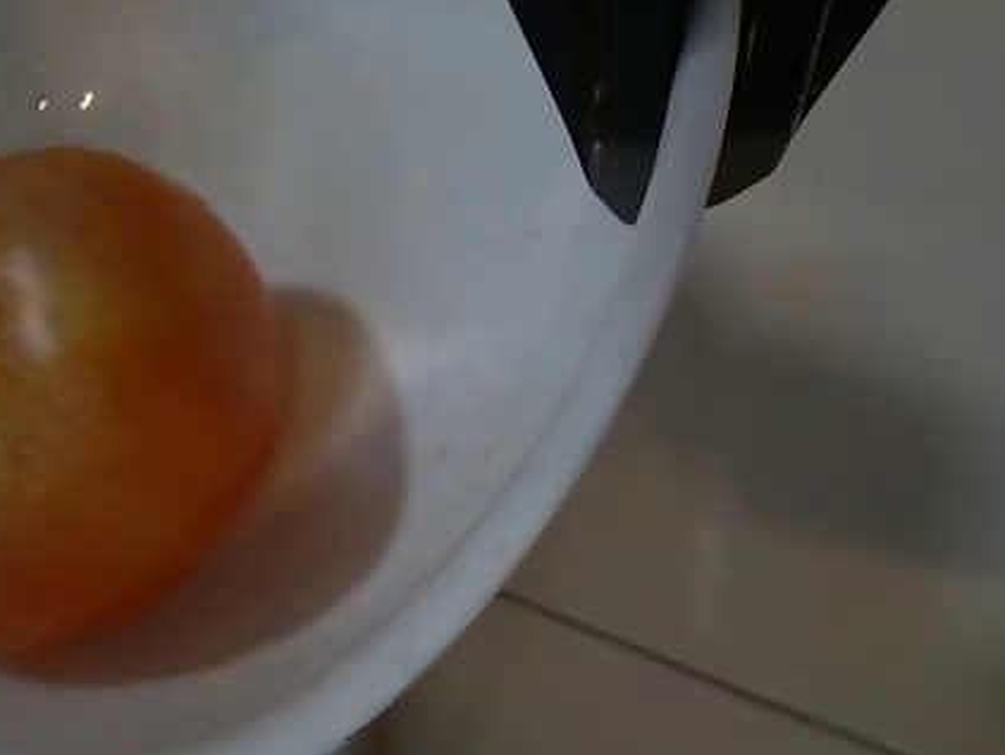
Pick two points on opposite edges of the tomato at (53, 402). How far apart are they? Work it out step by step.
Real size: about 6.4 cm
Edges: (53, 149), (53, 651)
Size in the image = 651 - 149 = 502 px
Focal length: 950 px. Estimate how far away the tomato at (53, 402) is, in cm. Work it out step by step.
Distance from the camera = focal length * real size / size in the image = 950 * 6.4 / 502 = 12.1 cm
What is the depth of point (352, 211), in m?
0.15
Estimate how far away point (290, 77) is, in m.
0.16
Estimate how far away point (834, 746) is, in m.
0.57
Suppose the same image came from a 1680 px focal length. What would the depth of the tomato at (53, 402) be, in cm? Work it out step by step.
Distance from the camera = focal length * real size / size in the image = 1680 * 6.4 / 502 = 21.4 cm
